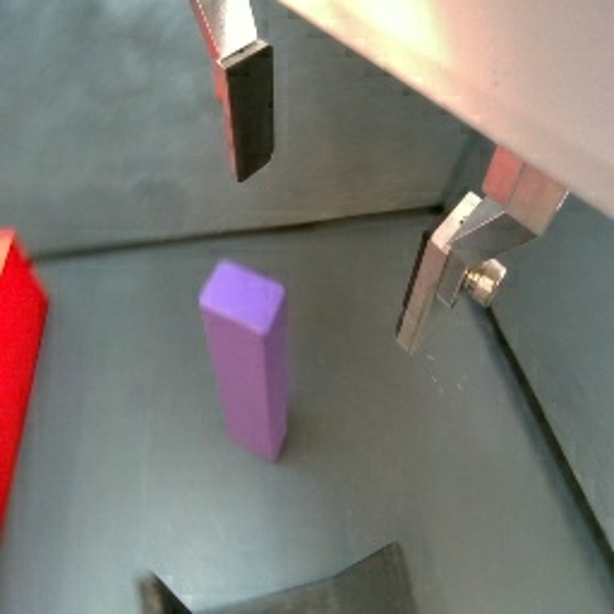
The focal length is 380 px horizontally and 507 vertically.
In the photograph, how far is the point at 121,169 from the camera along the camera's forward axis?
29.7cm

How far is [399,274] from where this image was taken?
1.002 feet

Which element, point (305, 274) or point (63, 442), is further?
point (305, 274)

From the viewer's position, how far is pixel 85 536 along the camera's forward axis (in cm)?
20.5

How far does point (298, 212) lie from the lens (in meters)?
0.322

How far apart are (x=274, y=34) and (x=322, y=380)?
20.5 centimetres

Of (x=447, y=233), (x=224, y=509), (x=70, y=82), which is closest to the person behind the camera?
(x=447, y=233)

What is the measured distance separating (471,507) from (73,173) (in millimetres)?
333

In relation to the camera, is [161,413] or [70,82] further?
[70,82]

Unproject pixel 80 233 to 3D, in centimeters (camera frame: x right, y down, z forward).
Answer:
(-17.7, -4.6, 30.0)

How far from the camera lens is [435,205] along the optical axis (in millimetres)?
338

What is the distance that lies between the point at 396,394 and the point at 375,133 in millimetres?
168

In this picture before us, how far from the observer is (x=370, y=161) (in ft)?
1.054

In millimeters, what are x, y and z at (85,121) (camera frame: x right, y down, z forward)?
(-167, -110, 289)

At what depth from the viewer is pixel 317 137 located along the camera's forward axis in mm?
312

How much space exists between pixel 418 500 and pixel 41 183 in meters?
0.322

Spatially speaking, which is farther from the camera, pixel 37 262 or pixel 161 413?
pixel 37 262

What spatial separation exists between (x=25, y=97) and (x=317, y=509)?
30.8cm

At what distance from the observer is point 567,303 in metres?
0.243

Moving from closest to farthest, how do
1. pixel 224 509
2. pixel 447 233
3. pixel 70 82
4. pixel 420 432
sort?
pixel 447 233 → pixel 224 509 → pixel 420 432 → pixel 70 82

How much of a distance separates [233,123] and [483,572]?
21.1 cm

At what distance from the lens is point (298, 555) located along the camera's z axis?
20.3 centimetres

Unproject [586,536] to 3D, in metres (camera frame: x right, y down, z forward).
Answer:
(0.162, 0.096, 0.211)
